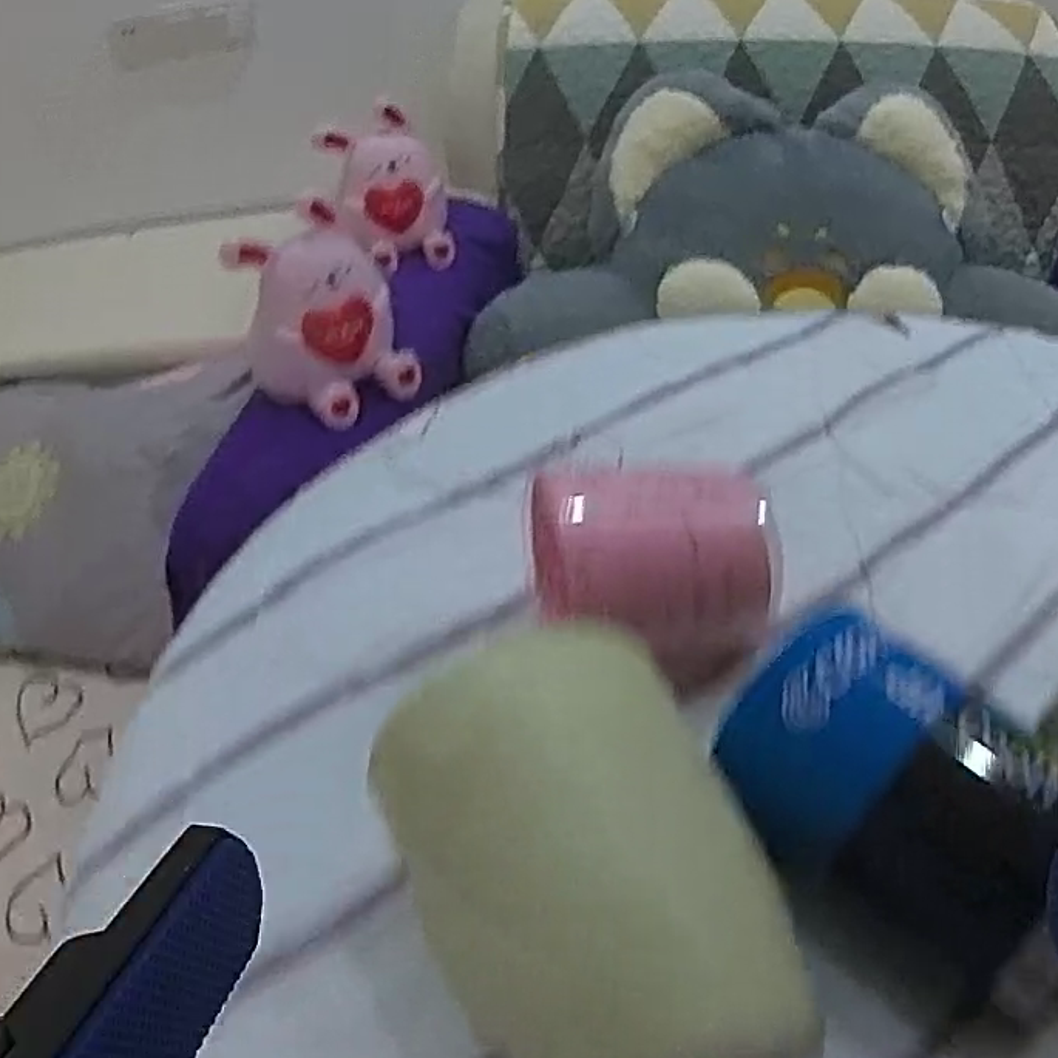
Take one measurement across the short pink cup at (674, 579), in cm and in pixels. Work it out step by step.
Physical size ≈ 7.1 cm
Opposite edges: (535, 579), (777, 579)
Size in the image = 777 - 535 = 242 px
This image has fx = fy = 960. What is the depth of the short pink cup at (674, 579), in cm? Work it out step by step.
Depth = focal length · physical size / size in the image = 960 · 7.1 / 242 = 28.2 cm
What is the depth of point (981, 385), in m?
0.424
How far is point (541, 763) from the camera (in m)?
0.194
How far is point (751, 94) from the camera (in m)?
0.872
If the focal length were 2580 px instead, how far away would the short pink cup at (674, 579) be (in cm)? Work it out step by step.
Depth = focal length · physical size / size in the image = 2580 · 7.1 / 242 = 75.7 cm
